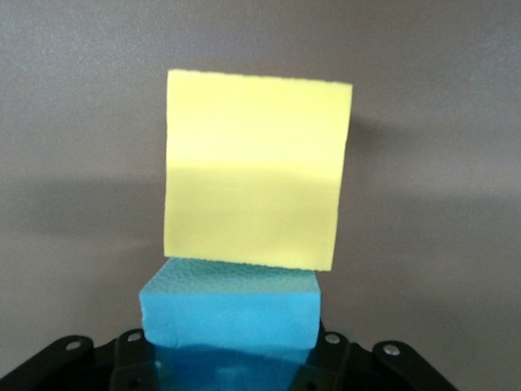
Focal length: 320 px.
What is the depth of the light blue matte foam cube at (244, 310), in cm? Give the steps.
True size ≈ 6.1 cm
Opposite edges: (139, 300), (319, 318)
Size in the image = sqrt((319 - 139)^2 + (318 - 300)^2) = 181 px
Distance = focal length * true size / size in the image = 320 * 6.1 / 181 = 10.8 cm
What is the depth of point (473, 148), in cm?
15.2
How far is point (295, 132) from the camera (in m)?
0.099
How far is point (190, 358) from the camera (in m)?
0.110
